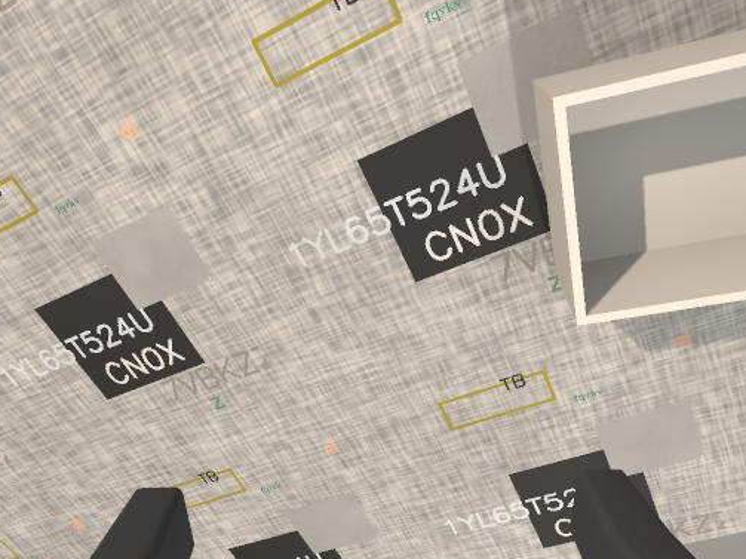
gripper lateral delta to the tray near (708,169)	right 5.2 inches
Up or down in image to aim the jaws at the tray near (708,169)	up
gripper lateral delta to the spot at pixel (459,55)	right 1.3 inches
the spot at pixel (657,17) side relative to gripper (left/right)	right
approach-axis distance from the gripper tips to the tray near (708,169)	5.1 inches
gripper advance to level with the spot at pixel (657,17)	5.3 inches
